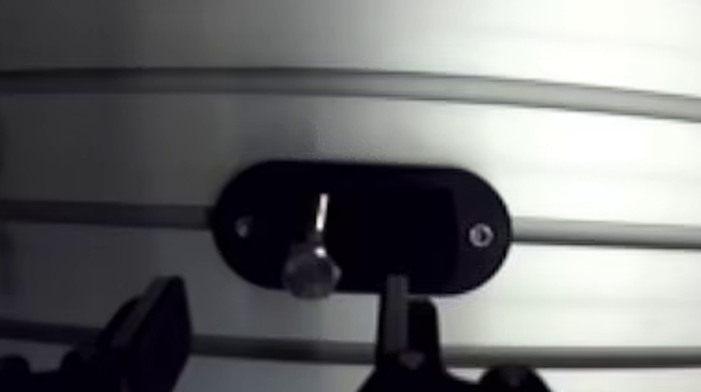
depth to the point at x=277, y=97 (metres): 0.248
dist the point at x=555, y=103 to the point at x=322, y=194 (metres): 0.090
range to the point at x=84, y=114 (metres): 0.251
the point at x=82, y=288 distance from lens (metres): 0.263
